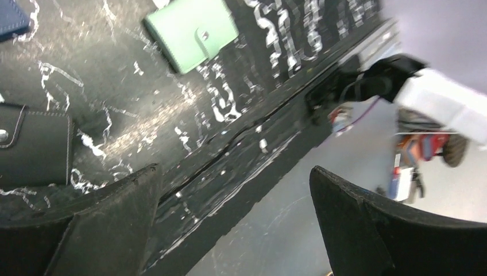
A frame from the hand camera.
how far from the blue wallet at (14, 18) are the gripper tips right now 24.2cm
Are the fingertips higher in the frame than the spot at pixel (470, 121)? no
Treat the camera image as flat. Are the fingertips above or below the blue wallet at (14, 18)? below
